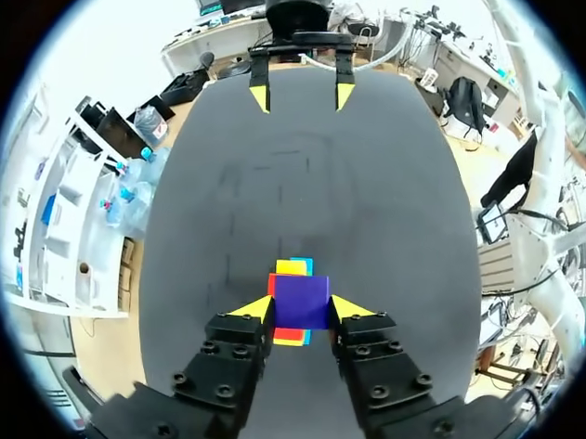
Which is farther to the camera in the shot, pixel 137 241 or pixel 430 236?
pixel 137 241

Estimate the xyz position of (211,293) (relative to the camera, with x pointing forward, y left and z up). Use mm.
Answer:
(283, 134, -120)

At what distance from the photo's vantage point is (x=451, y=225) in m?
0.275

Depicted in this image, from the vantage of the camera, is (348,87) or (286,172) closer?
(348,87)

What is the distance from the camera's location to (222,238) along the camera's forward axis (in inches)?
12.32

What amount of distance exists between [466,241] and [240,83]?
712 millimetres

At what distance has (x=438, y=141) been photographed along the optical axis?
0.339m

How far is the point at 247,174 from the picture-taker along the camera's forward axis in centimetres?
35.1

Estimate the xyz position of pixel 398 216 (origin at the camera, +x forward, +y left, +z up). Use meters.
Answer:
(0.293, -0.176, 0.005)

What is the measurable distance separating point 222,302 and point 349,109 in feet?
1.540

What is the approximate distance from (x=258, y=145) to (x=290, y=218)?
17.4cm

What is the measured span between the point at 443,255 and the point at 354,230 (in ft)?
0.567

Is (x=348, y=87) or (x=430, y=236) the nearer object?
(x=348, y=87)

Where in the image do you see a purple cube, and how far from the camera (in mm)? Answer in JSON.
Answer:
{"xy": [302, 300], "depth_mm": 97}

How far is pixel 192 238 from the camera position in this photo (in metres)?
0.320

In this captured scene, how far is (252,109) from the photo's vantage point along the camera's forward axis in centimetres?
42.0

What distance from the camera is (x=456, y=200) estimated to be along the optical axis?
29.0 centimetres

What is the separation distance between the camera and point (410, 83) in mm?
424
